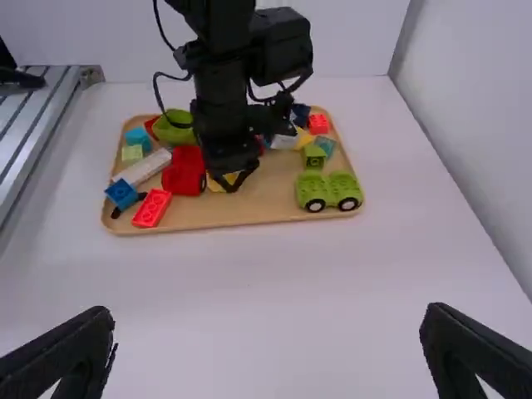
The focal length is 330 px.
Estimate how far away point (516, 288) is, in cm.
41.4
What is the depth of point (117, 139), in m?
0.576
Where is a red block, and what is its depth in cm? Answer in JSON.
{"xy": [152, 209], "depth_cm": 45.5}
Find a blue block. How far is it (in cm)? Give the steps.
Position in the image: (120, 193)
Endpoints: (113, 185), (132, 204)
Size in pixels = √((132 − 113)² + (204 − 185)²) = 27 px
Physical size ≈ 3.7 cm
Distance = focal length × physical size ÷ size in pixels = 330 × 3.7 ÷ 27 = 45.2 cm
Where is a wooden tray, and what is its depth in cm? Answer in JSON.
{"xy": [264, 199], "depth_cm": 49.1}
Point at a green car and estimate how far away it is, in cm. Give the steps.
Position in the image: (318, 191)
Endpoints: (296, 191), (361, 191)
Size in pixels = 361 − 296 = 65 px
Physical size ≈ 9.4 cm
Distance = focal length × physical size ÷ size in pixels = 330 × 9.4 ÷ 65 = 47.7 cm
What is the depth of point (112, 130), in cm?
59.0
